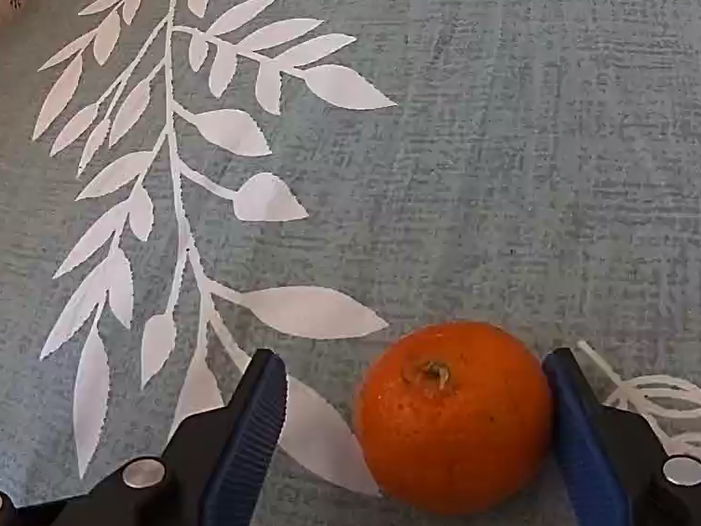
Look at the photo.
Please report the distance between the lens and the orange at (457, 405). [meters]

0.097 m

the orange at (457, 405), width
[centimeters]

3.7 cm

